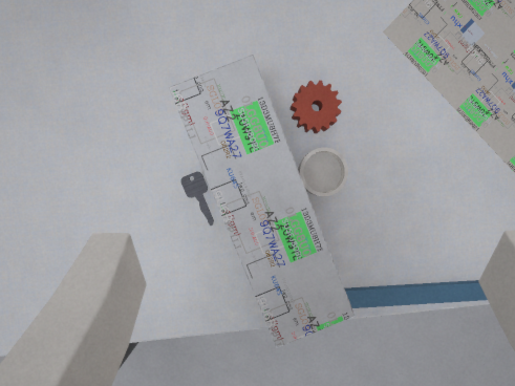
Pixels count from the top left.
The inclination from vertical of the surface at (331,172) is 90 degrees.
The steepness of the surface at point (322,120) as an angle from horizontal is 1 degree.
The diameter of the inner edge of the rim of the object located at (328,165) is 0.034 m.
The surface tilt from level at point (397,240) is 0 degrees.
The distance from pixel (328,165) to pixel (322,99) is 0.053 m.
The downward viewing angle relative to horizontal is 89 degrees.
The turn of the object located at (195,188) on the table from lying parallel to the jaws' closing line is 68 degrees.
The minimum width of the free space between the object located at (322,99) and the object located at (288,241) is 0.020 m.
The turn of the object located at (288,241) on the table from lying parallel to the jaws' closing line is 69 degrees.
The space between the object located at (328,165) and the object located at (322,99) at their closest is 0.013 m.
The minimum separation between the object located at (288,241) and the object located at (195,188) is 0.009 m.
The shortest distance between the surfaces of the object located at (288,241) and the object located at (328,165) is 0.006 m.
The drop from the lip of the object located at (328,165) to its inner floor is 0.013 m.
